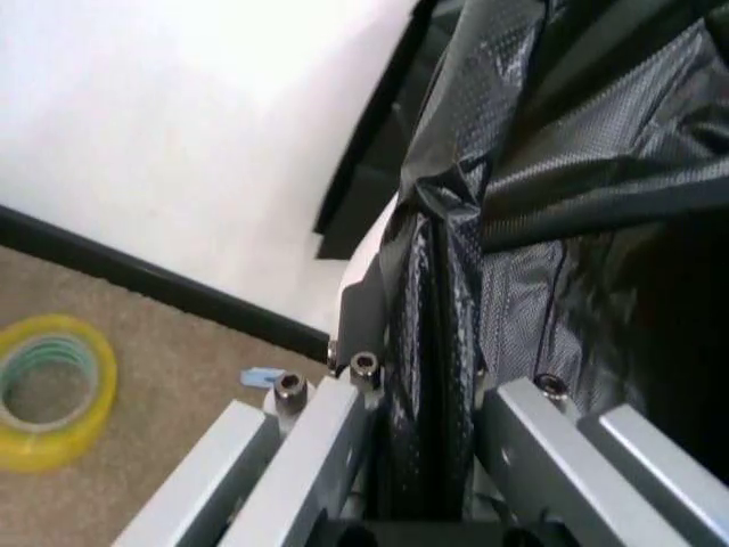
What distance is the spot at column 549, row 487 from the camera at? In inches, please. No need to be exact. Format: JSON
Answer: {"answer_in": 3}
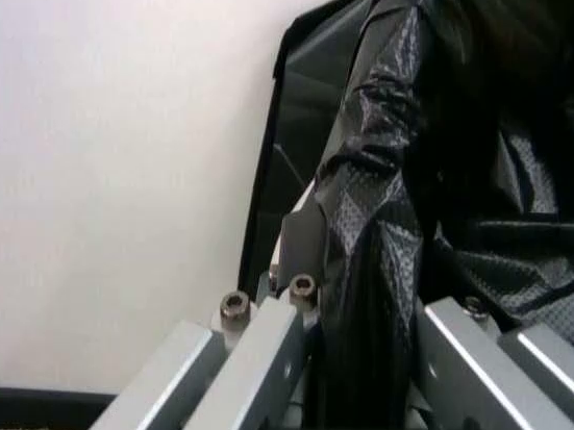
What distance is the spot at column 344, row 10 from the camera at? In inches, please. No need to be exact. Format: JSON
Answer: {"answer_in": 14}
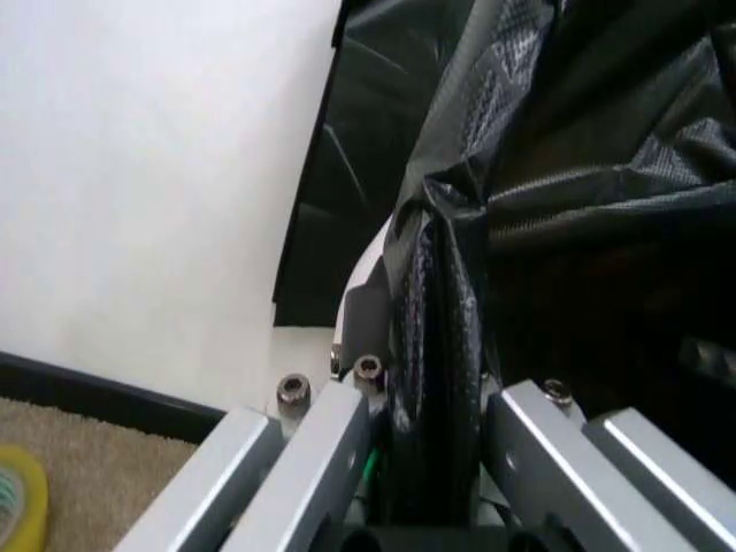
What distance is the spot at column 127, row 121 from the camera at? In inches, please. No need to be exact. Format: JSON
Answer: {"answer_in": 14}
